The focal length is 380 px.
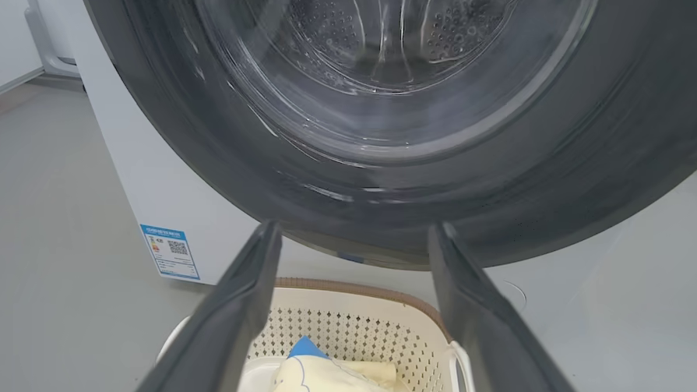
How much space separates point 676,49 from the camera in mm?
239

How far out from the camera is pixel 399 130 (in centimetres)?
37.5

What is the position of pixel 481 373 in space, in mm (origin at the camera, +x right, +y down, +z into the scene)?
(25, 33, 73)

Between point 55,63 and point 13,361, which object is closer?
point 13,361

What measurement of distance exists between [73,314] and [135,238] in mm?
155

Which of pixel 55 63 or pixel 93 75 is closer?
pixel 93 75

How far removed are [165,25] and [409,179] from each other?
256 mm

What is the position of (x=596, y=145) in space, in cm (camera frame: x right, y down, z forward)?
(19.4, -3.9, 29.3)

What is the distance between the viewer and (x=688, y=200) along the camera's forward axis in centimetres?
84.2

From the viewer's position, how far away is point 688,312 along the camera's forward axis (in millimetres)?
612

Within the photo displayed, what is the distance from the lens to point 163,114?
14.30 inches

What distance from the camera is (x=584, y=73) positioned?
27.8 cm

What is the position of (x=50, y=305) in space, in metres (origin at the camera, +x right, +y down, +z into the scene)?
(-0.448, 0.165, 0.575)

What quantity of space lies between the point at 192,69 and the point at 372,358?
0.40 metres

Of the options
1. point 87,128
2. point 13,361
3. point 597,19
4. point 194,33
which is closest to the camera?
point 597,19

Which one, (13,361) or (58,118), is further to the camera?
(58,118)

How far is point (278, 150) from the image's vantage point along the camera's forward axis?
0.38 m

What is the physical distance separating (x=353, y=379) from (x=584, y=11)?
386mm

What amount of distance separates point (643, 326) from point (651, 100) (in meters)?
0.49

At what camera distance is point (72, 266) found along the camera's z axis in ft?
2.07

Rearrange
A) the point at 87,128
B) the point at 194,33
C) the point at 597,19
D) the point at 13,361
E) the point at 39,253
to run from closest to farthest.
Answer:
the point at 597,19 → the point at 194,33 → the point at 13,361 → the point at 39,253 → the point at 87,128

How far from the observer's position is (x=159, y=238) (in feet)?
1.74

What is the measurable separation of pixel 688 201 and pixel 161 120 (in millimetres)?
1063
